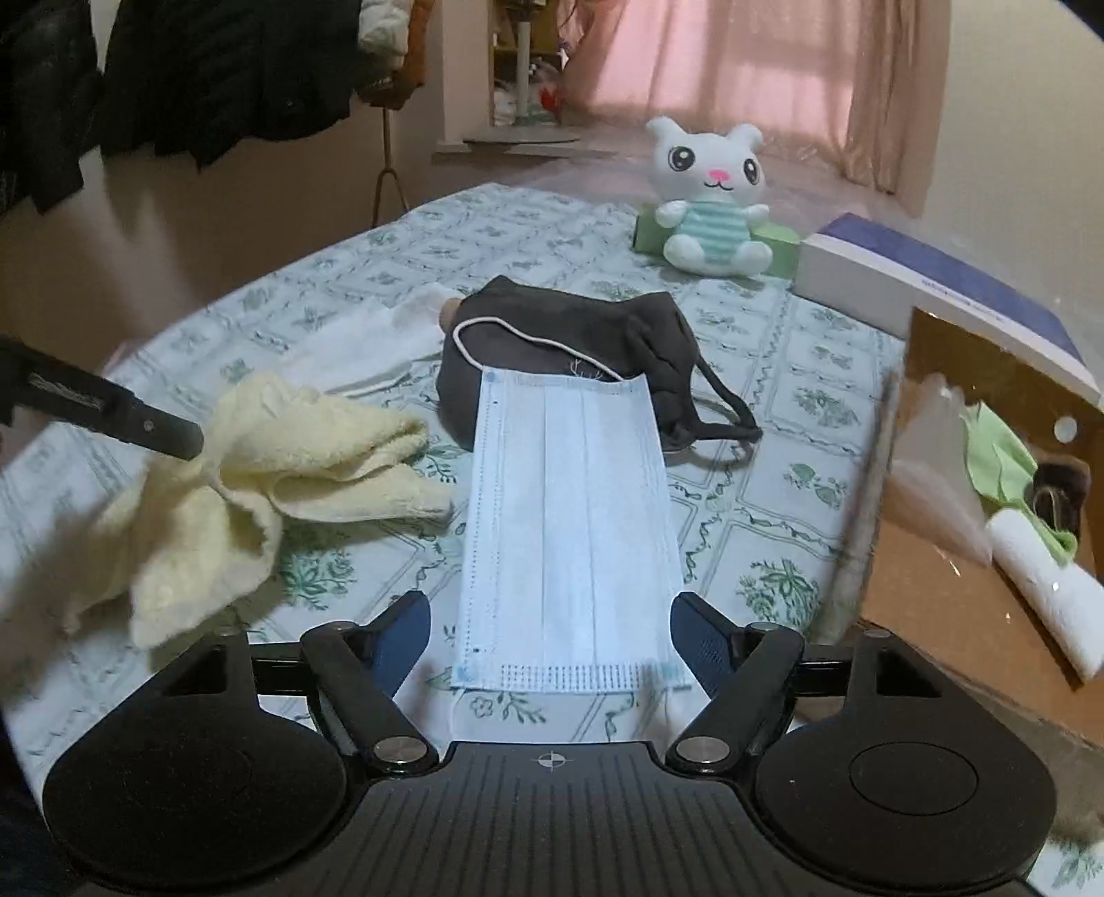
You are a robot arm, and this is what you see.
<question>which of the dark grey pouch at (642,334) and the cardboard box at (956,608) does the camera see from farther away</question>
<answer>the dark grey pouch</answer>
<question>How broad is the light blue face mask at (573,574)? [centimeters]</question>
<answer>9.5 cm</answer>
<question>What depth does the camera see the white bunny plush at (707,179) at? [centimeters]</question>
<answer>42.5 cm</answer>
